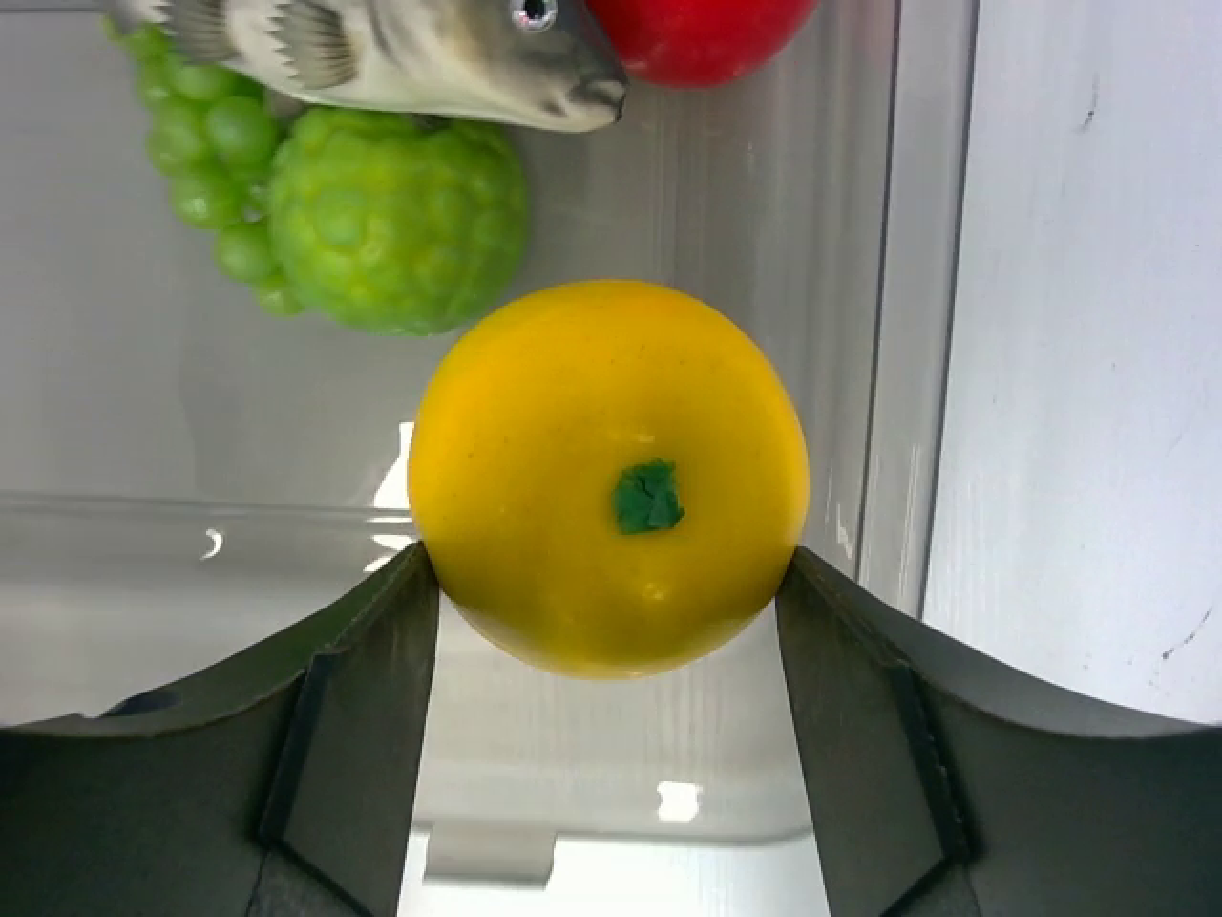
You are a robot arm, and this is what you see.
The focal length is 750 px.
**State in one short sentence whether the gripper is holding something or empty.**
The gripper is holding something between its two fingers.

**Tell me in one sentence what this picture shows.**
A gripper with dark fingers holds a yellow-orange toy fruit over a clear plastic container with a toy fish, green grapes, a bumpy green fruit and a round red object.

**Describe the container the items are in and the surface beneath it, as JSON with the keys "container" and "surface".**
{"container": "clear plastic bin", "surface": "white, with a few dark marks"}

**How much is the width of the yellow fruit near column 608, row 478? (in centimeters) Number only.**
6.9

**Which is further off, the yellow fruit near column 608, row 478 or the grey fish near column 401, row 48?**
grey fish

